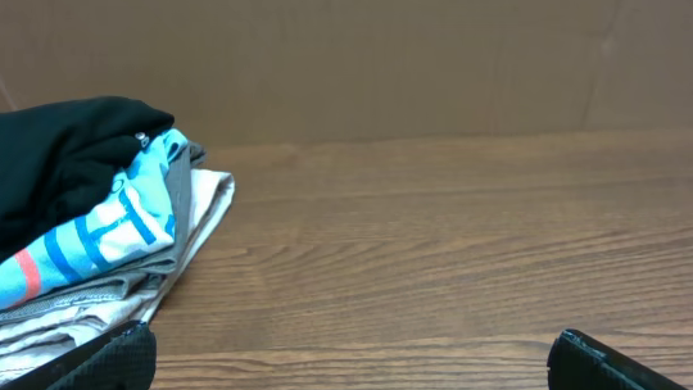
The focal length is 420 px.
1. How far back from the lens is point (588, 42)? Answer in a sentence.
In this image, the depth of point (588, 42) is roughly 548 millimetres.
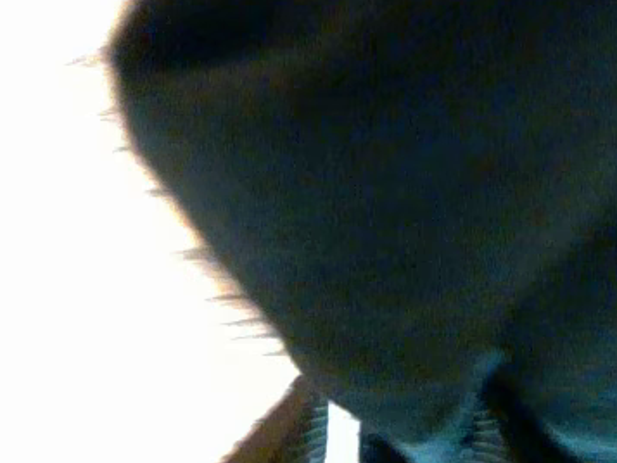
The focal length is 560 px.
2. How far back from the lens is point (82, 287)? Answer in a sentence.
In this image, the depth of point (82, 287) is roughly 111 millimetres.
